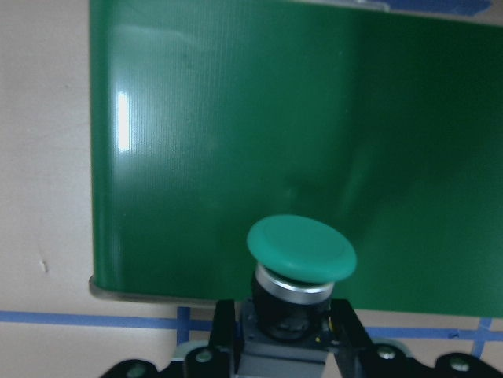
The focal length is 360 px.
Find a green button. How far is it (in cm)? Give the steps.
Pixel: (297, 247)
Endpoints: (249, 231), (355, 267)
Span in the image = sqrt((355 - 249)^2 + (267 - 231)^2) = 112 px
True span: about 4.2 cm
Depth = focal length * true span / span in the image = 360 * 4.2 / 112 = 13.5 cm
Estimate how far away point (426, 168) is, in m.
0.178
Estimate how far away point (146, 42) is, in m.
0.160
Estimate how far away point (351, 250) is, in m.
0.139
